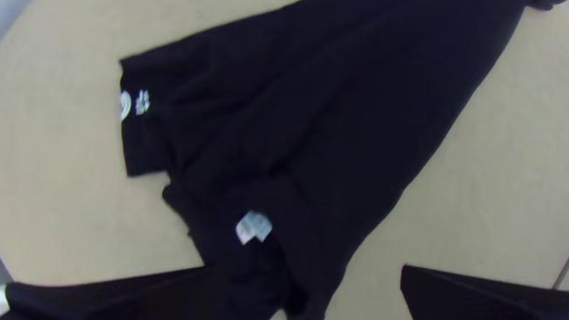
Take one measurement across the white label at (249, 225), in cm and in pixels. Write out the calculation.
True span ≈ 2.5 cm
Edge pixels: (241, 217), (264, 240)
Span in the image = √((264 − 241)² + (240 − 217)²) = 33 px
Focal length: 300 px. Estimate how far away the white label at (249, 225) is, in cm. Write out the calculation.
Distance from the camera = focal length × true span ÷ span in the image = 300 × 2.5 ÷ 33 = 22.7 cm
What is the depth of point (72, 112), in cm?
20.5
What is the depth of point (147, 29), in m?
0.214
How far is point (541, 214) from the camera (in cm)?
30.1
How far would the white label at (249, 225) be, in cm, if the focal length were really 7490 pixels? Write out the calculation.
Distance from the camera = focal length × true span ÷ span in the image = 7490 × 2.5 ÷ 33 = 567.4 cm
